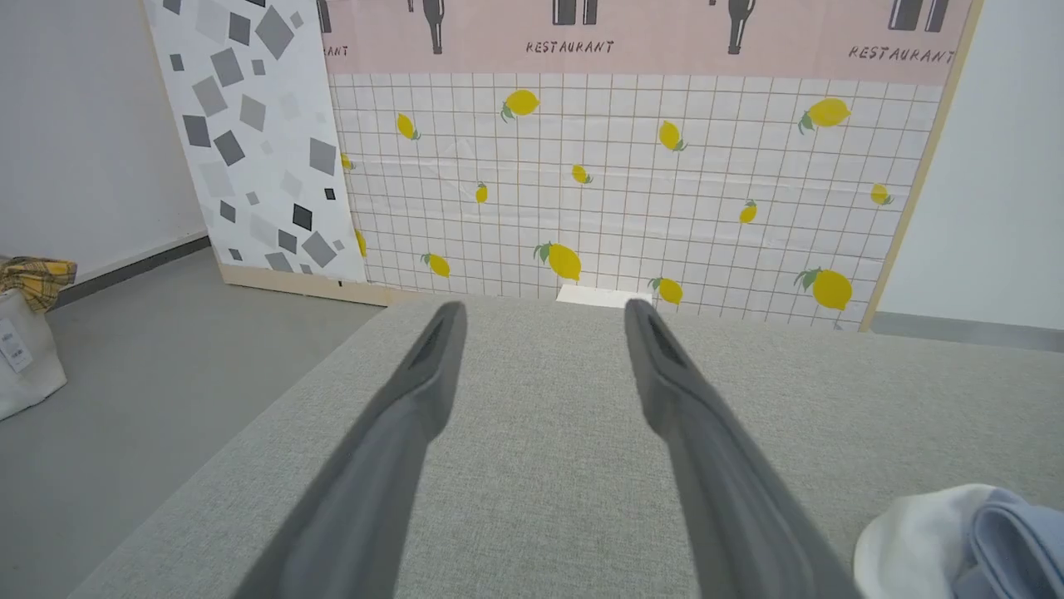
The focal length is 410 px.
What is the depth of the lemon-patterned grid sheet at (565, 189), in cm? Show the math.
Physical span ≈ 123.9 cm
Opposite edges: (348, 177), (903, 208)
Span in the image = √((903 − 348)² + (208 − 177)²) = 556 px
Distance = focal length × physical span / span in the image = 410 × 123.9 / 556 = 91.4 cm
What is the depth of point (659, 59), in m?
0.771
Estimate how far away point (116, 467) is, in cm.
70.4
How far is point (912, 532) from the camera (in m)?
0.202
